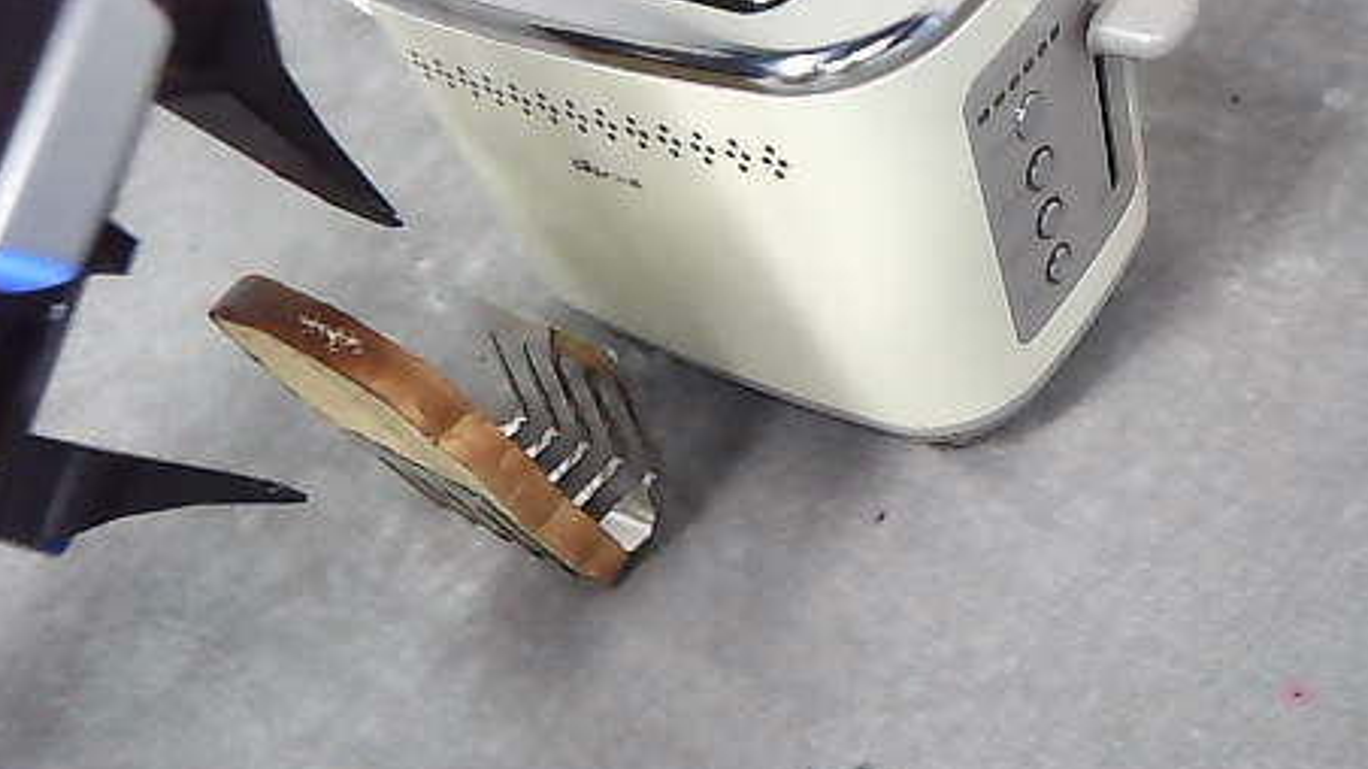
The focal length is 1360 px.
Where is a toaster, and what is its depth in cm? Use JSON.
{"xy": [782, 86], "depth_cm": 36.8}
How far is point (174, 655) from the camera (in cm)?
55.2
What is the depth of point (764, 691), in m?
0.469
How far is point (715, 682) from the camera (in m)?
0.476
